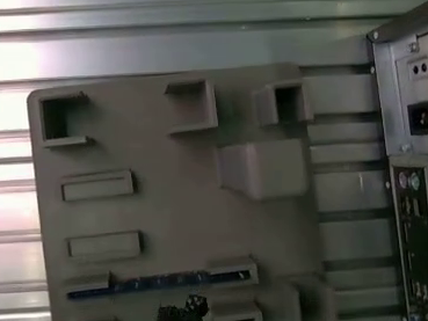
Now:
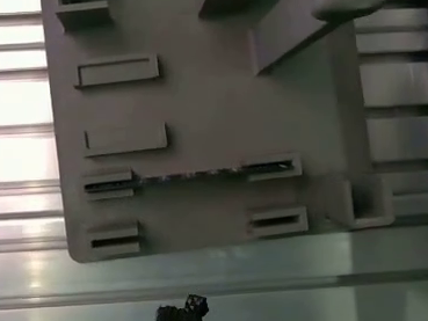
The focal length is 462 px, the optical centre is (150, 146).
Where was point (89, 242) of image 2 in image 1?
out of view
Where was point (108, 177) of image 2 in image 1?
[88, 286]
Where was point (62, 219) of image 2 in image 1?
[48, 314]
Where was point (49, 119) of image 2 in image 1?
[37, 227]
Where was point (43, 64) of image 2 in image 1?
[32, 176]
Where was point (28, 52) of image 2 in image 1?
[19, 165]
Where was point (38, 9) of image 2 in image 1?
[27, 128]
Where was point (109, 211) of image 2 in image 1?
[90, 309]
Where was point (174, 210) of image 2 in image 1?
[148, 307]
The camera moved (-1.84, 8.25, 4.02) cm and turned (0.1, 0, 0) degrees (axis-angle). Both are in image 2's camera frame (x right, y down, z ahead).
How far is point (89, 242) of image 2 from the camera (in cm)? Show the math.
Same point in image 1: out of view, so can't triangulate
Depth ≈ 29.2 cm
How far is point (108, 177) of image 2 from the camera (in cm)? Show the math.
Same point in image 1: (88, 286)
Lens distortion: small
Corrected for the turn = (88, 286) rotated by (-0.1, 0, 0) degrees = (88, 287)
Disparity in y = 287 − 177 = 110 px
Pixels from centre = 287 − 146 = 141 px
Depth = (focal length × move down − pixels from centre × move ahead) / disparity = (462 × 8.25 − 141 × 4.02) / 110 = (3811.5 − 566.82) / 110 = 3244.68 / 110 = 29.5 cm
